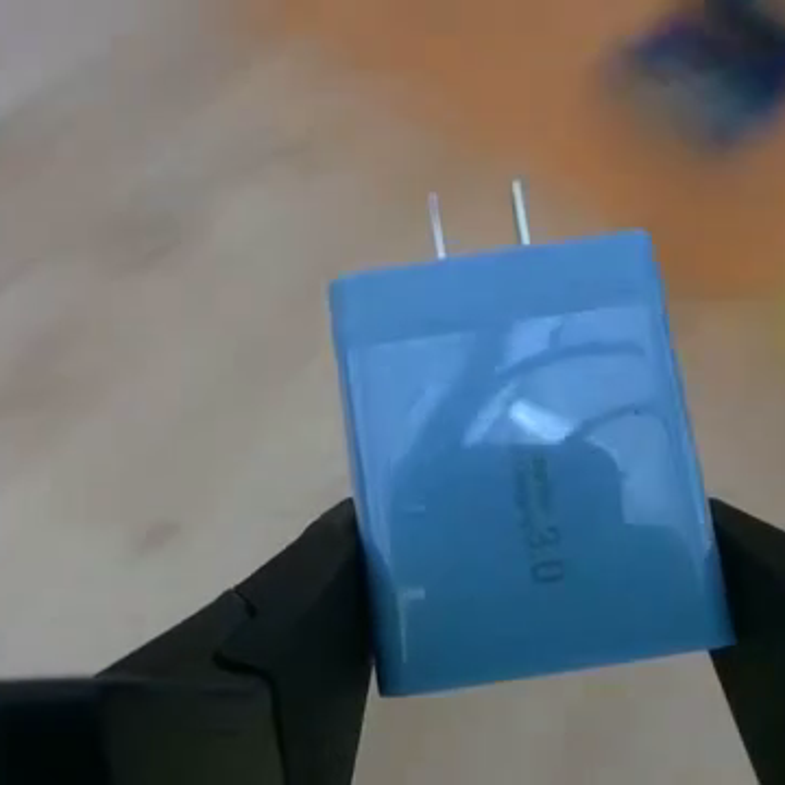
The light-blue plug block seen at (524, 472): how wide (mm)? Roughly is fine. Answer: About 44 mm.
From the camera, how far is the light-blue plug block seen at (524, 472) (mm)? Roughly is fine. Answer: About 90 mm.
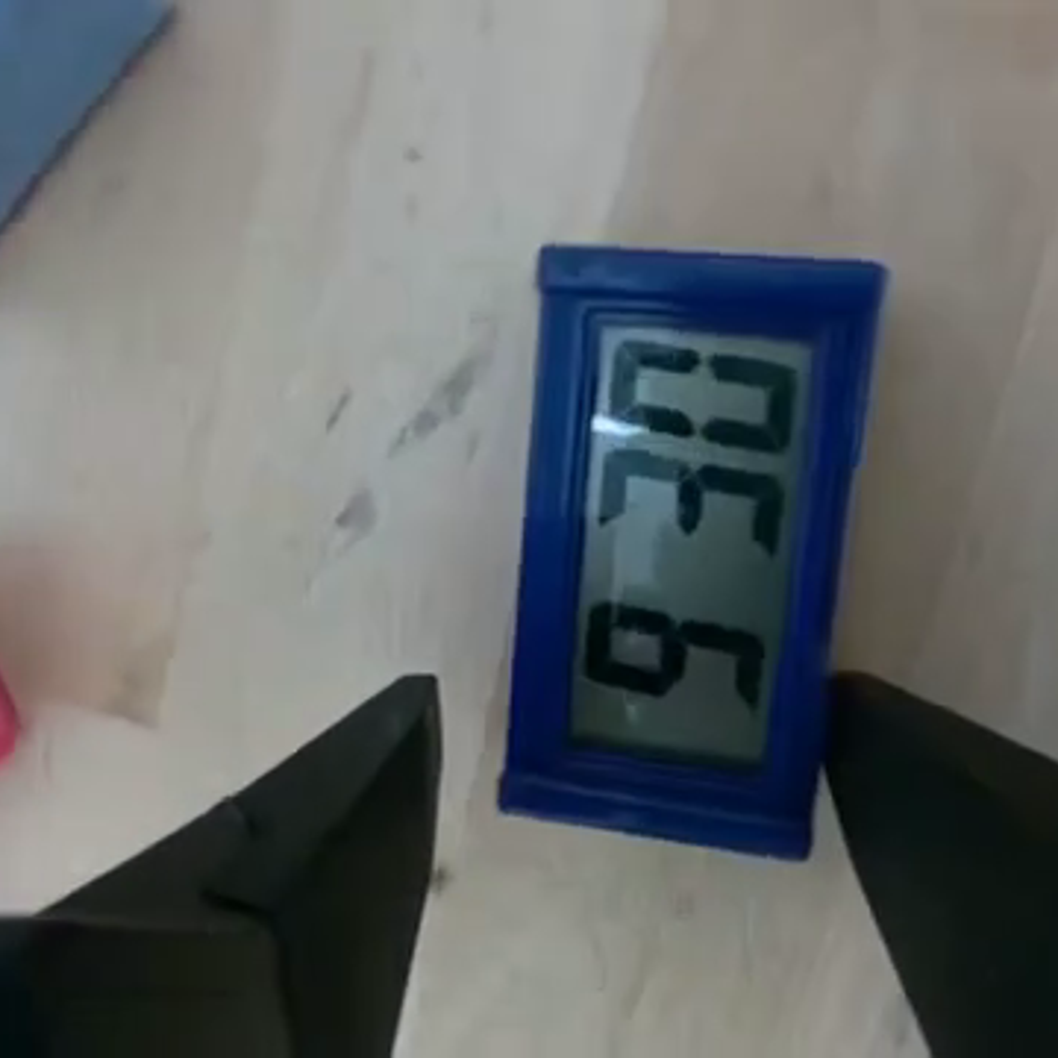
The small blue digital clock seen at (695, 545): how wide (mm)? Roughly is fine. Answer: About 32 mm.
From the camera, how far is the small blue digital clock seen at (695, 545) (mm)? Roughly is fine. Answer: About 97 mm.
